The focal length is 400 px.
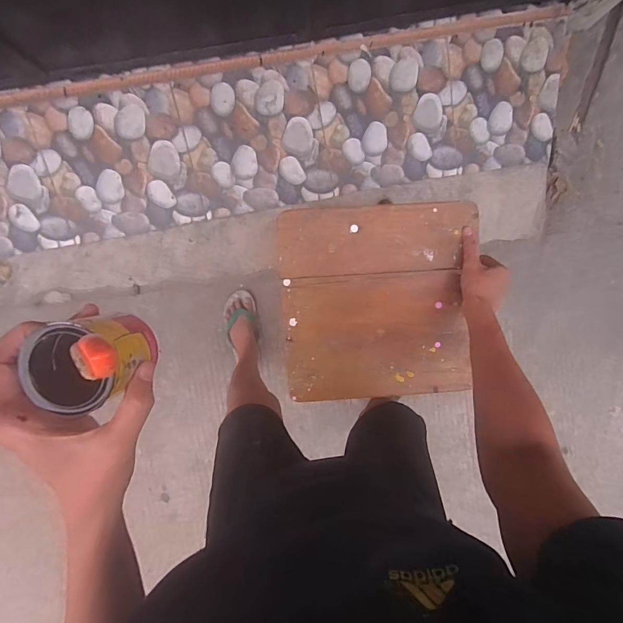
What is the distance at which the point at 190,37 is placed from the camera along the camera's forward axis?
3.533 ft

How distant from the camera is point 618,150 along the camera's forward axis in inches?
55.09

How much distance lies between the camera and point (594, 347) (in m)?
1.349

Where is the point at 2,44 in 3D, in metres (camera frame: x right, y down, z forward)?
(-0.729, -0.636, 1.015)

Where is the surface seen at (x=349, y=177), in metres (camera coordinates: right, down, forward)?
(0.122, -0.416, 1.240)

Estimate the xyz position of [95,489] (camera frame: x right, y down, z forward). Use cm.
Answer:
(-13.8, 11.5, 27.0)

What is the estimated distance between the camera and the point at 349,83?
1168 millimetres

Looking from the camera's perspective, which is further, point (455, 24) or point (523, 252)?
point (523, 252)

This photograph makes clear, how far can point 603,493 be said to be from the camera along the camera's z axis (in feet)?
4.689

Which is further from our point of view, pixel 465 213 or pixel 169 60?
pixel 169 60

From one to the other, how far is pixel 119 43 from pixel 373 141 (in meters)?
0.718

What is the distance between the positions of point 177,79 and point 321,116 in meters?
0.406

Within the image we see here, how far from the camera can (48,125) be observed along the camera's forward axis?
3.864 ft

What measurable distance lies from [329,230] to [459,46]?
95.0 cm

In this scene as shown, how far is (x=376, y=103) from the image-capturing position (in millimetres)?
1189

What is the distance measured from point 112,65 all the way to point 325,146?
604 millimetres

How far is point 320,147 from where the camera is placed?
1.214 metres

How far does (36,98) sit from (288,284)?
1.047 metres

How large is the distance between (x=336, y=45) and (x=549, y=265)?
96.9 cm

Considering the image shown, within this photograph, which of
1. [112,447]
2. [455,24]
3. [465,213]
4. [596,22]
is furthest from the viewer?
[596,22]

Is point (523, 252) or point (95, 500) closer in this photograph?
point (95, 500)

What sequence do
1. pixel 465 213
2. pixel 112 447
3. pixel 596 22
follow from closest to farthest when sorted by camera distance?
pixel 112 447 < pixel 465 213 < pixel 596 22

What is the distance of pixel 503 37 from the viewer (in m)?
1.145
